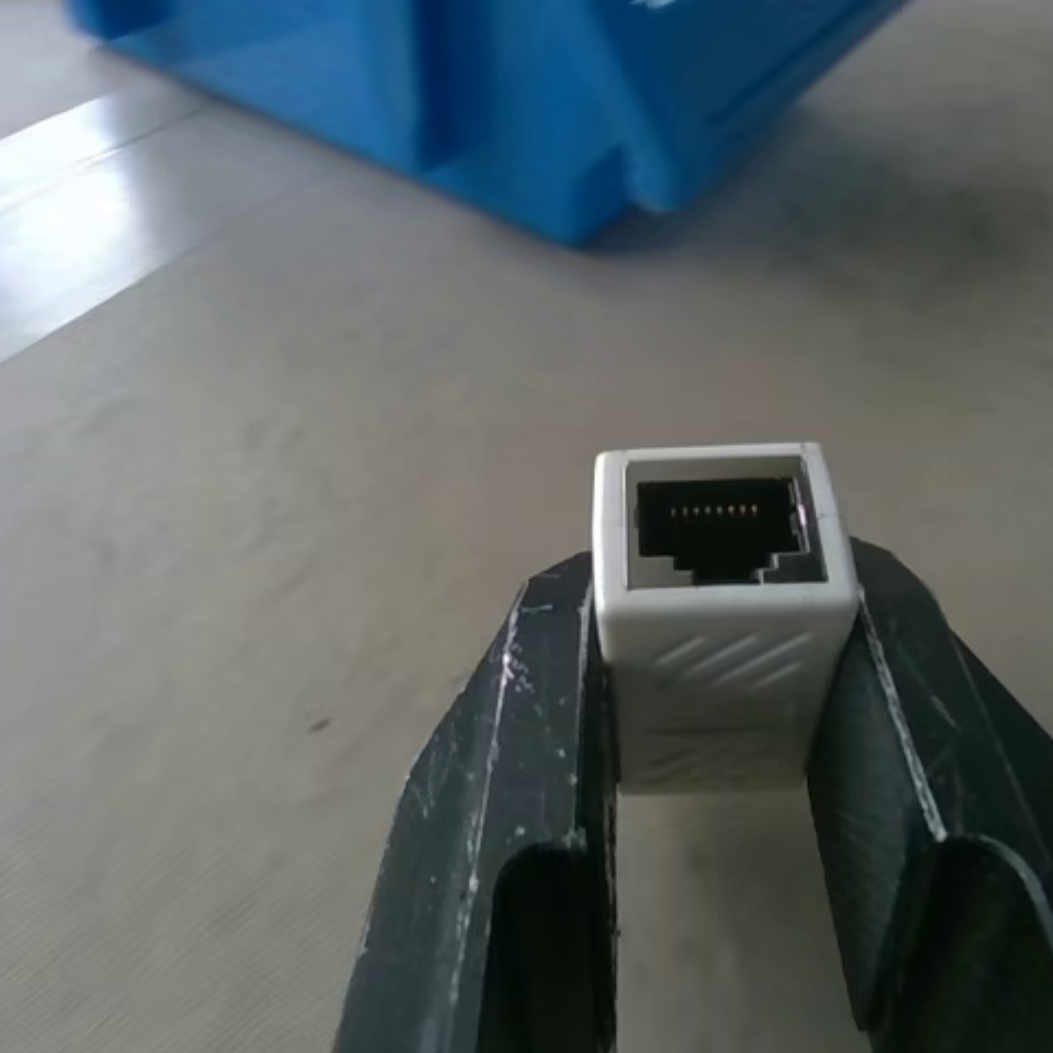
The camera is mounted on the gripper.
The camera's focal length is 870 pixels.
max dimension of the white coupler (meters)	0.033
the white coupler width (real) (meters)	0.021
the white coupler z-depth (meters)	0.070
